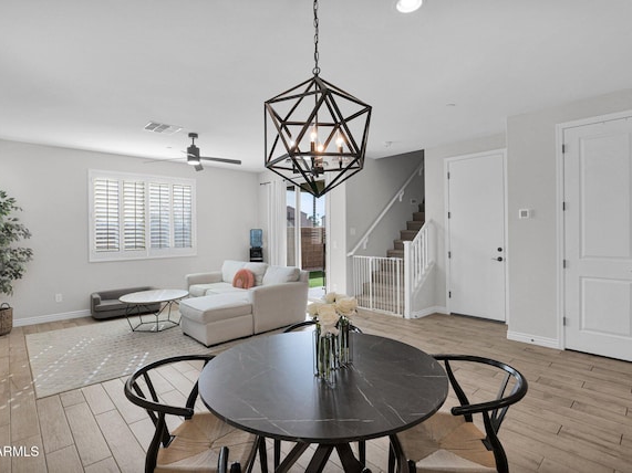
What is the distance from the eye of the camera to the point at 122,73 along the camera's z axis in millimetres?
2848

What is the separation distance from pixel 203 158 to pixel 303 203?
9.94ft

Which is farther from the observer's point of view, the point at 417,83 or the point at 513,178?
the point at 513,178

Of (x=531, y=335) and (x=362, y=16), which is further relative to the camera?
(x=531, y=335)

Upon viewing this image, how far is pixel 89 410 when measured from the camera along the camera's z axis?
2630mm

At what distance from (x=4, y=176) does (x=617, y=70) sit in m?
7.21

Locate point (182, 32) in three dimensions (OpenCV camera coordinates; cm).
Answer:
(-89, -135, 228)

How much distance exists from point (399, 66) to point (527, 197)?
2347 millimetres

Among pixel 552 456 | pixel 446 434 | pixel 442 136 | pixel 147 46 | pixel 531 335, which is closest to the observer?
pixel 446 434

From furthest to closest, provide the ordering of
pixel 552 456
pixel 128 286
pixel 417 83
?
pixel 128 286, pixel 417 83, pixel 552 456

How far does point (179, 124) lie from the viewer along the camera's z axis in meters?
4.23

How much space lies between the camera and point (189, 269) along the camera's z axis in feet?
22.1

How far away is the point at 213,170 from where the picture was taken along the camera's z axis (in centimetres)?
707

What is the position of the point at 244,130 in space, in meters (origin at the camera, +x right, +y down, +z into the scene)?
(-0.95, -1.40, 4.55)

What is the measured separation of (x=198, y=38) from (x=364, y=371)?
235 centimetres

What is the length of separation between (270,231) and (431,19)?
569 cm

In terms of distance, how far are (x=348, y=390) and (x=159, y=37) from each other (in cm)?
248

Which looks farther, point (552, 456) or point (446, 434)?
point (552, 456)

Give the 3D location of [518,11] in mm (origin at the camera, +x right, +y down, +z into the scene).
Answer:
(1235, -1374, 2118)

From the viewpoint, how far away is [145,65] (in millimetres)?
2729

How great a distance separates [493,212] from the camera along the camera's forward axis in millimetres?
4963

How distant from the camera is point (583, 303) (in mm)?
3698

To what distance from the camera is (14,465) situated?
2.01 m
